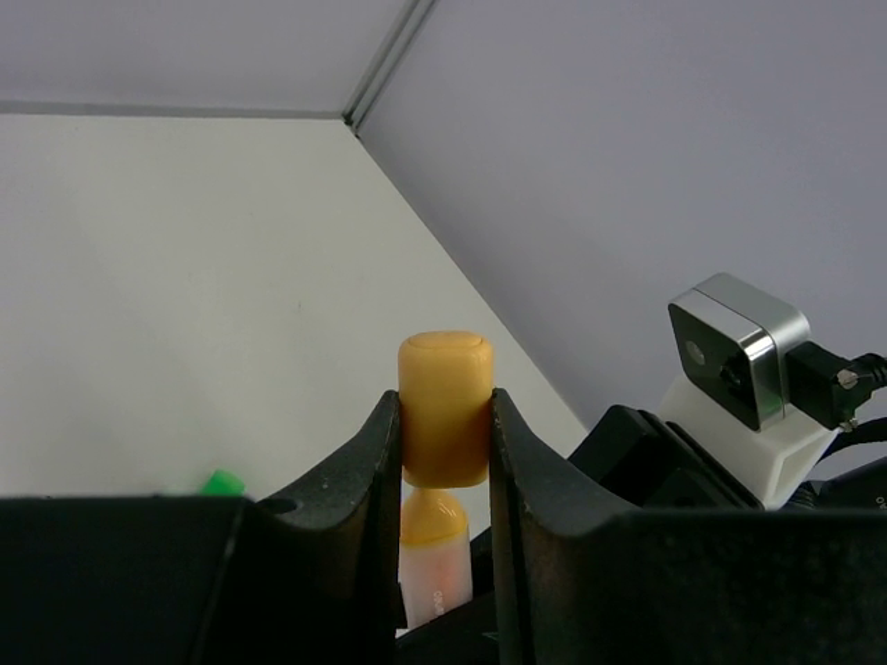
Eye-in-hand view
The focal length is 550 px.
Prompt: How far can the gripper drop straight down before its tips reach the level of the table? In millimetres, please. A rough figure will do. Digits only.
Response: 329

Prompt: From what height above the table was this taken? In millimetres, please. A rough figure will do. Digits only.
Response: 431

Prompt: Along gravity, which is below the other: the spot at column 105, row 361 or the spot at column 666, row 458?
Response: spot at column 105, row 361

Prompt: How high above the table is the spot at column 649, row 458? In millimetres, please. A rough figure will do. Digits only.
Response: 327

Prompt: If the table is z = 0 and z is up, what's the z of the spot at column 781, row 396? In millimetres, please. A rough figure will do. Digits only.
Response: 375

